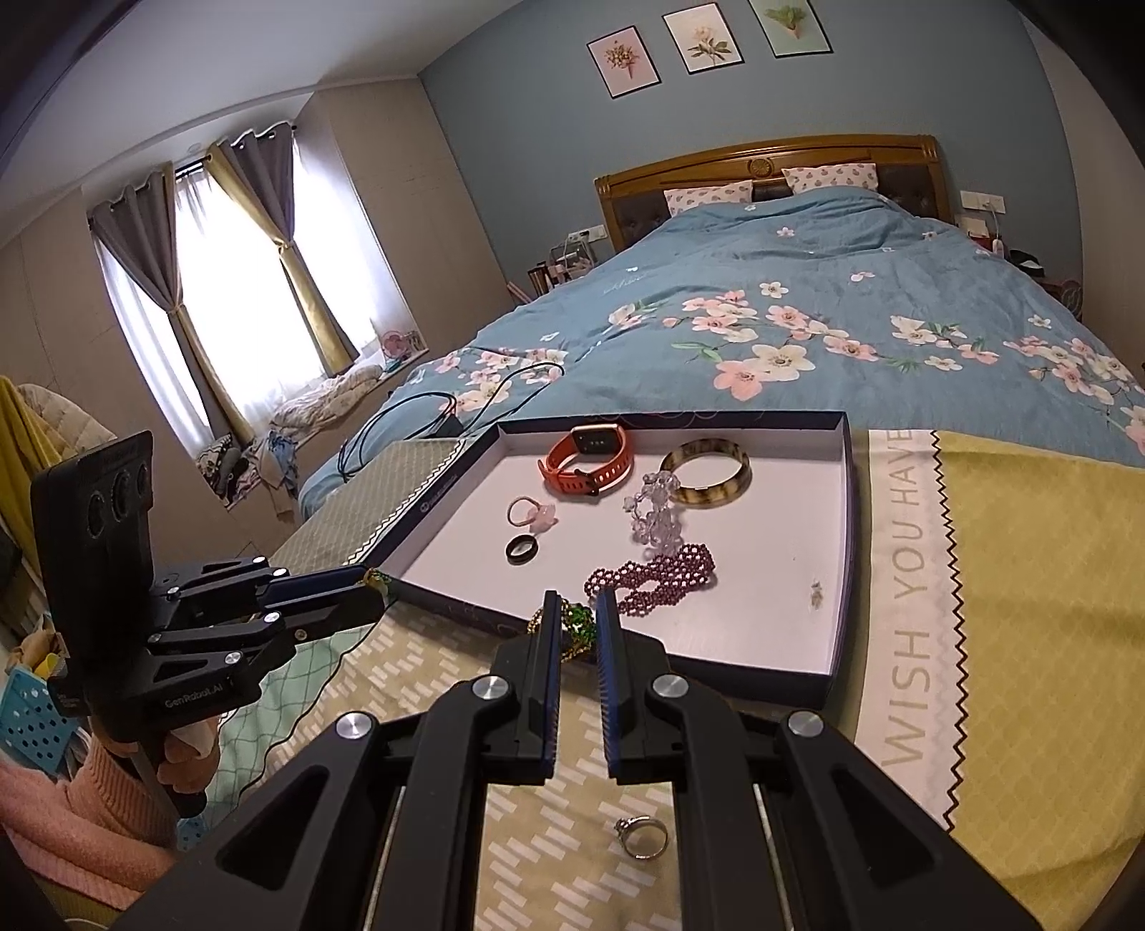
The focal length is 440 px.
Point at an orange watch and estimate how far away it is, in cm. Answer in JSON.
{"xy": [598, 437], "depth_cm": 34.4}
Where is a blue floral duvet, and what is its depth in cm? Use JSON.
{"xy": [832, 298], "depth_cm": 70.6}
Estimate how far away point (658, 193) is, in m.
1.816
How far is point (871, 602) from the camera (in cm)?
17.5
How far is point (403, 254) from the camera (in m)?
2.155
